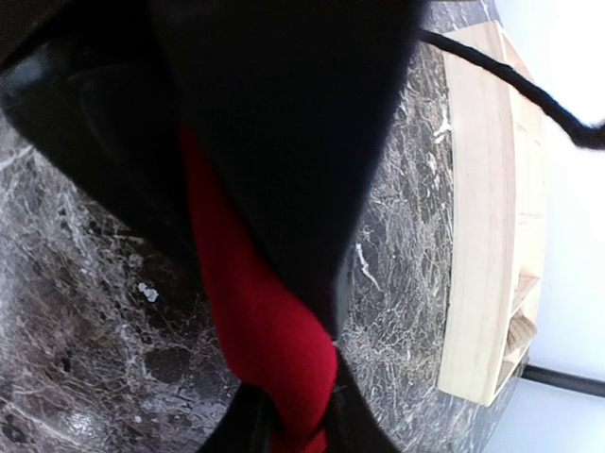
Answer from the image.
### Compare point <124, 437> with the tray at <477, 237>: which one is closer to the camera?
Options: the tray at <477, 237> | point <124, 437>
point <124, 437>

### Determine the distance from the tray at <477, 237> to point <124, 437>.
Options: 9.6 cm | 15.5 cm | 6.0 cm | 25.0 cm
25.0 cm

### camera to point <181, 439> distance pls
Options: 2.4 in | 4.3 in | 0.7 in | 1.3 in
4.3 in

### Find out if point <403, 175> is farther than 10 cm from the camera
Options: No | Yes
Yes

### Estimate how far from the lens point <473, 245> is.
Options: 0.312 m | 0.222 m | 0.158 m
0.222 m

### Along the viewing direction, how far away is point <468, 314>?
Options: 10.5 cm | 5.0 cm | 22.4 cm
22.4 cm

